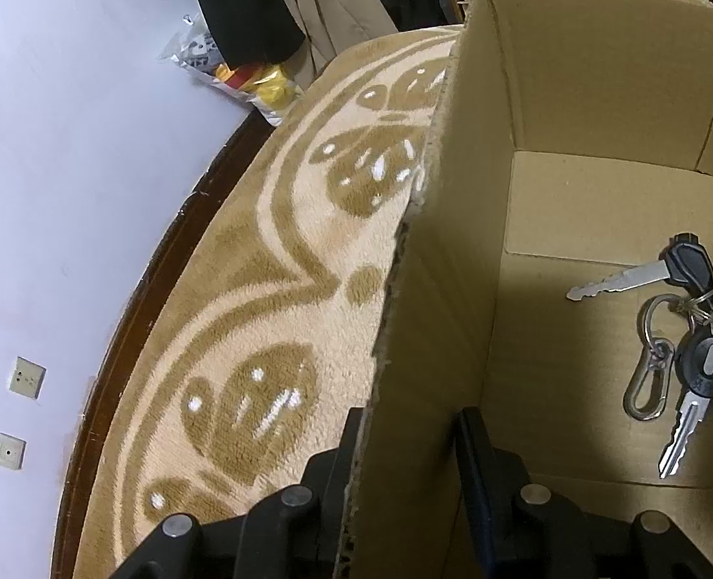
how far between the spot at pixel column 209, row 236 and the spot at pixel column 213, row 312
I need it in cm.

Close to 8.7 centimeters.

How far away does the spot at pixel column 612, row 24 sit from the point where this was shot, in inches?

Depth: 4.4 inches.

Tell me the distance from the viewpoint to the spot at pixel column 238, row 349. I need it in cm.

25.3 centimeters, roughly.

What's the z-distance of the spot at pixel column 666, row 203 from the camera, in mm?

Its depth is about 157 millimeters.

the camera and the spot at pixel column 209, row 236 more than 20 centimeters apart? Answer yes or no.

yes

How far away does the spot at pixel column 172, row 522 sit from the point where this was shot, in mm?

The spot at pixel column 172, row 522 sits about 65 millimeters away.

